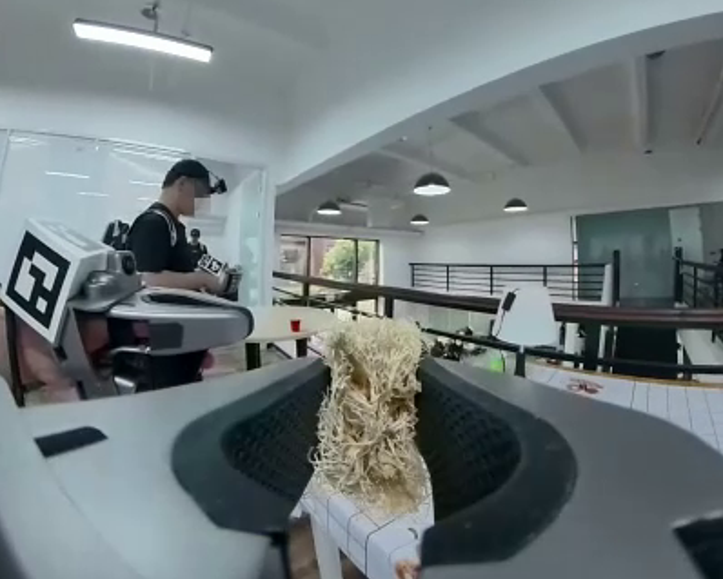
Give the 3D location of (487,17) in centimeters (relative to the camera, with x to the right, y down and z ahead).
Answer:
(74.2, -157.7, 102.8)

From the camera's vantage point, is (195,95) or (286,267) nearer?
(195,95)

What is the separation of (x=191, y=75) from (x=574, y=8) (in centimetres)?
386.3

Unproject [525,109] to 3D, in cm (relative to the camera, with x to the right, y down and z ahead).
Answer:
(272.2, -286.4, 343.3)

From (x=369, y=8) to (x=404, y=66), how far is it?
110.7 cm

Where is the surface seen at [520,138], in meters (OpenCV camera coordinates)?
(3.178, -2.894, 4.396)

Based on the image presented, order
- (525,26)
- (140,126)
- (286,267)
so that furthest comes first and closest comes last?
(286,267)
(140,126)
(525,26)

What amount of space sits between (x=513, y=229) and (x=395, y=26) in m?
5.991

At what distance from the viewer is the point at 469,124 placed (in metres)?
3.982

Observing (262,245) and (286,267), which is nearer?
(262,245)

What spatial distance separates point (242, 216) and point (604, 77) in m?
5.562

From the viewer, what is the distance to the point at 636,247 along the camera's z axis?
4.256 meters

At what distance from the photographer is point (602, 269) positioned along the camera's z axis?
491.4 centimetres

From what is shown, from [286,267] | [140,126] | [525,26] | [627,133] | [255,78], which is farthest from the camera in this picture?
[286,267]

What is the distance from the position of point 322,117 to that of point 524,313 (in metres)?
2.780

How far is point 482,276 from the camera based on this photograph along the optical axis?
7.079m

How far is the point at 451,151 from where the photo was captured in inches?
198.95

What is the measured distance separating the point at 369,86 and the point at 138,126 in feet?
8.998

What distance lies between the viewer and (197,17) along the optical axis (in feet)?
5.782

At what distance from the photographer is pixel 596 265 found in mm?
4996

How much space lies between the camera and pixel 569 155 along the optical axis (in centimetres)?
469.3

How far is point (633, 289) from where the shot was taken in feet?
14.585
